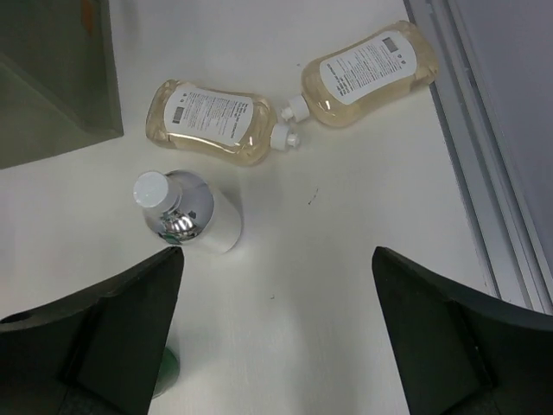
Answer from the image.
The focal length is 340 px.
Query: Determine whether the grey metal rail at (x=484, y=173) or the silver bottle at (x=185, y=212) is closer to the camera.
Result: silver bottle
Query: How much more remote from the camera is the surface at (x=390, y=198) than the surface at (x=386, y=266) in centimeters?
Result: 27.6
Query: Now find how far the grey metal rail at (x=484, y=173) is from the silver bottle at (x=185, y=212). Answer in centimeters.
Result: 35.5
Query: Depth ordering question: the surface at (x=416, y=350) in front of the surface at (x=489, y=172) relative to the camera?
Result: yes
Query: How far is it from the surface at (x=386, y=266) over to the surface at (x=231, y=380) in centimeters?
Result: 31.9
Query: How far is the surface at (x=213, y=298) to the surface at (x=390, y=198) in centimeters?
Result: 24.4
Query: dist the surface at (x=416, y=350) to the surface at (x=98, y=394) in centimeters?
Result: 8.9
